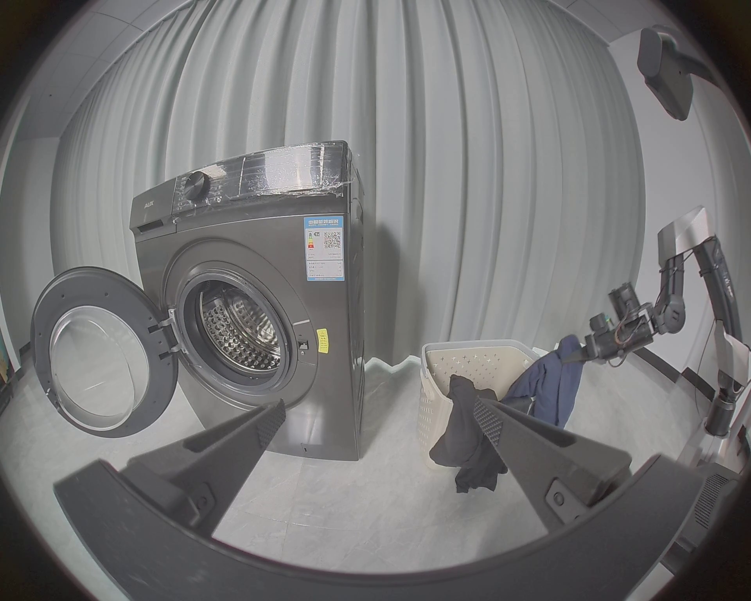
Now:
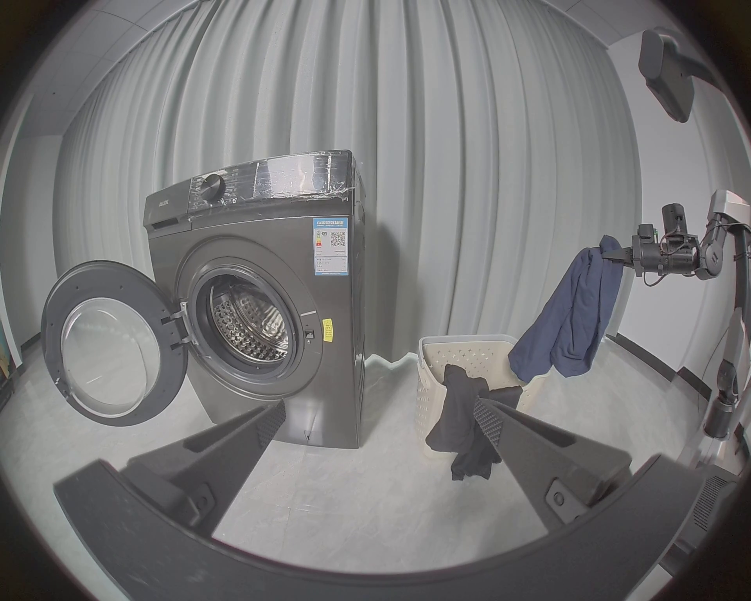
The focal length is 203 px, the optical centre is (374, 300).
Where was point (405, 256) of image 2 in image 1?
[406, 257]
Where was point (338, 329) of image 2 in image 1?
[334, 339]
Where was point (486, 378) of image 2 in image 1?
[493, 387]
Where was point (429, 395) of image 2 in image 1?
[433, 407]
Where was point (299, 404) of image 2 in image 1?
[297, 411]
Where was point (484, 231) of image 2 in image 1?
[488, 231]
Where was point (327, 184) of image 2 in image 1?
[319, 178]
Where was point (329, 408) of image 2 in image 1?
[328, 417]
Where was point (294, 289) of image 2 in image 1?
[285, 296]
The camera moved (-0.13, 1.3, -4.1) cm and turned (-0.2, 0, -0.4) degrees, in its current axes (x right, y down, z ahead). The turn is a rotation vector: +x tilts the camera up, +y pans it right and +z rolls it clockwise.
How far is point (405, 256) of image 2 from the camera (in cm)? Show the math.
Same point in image 1: (406, 257)
Lens distortion: small
With the camera's turn undone = (406, 257) rotated by (0.2, 0, 0.4) degrees = (406, 256)
Disparity in x = 406 - 405 = 1 px, too small to triangulate
Depth by eye: about 90.5 cm
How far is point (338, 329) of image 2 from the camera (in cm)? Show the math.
Same point in image 1: (334, 339)
Lens distortion: small
With the camera's turn undone = (334, 339) rotated by (0.2, 0, 0.4) degrees = (334, 338)
Disparity in y = 338 - 329 = 9 px, too small to triangulate
Depth by eye: about 43.2 cm
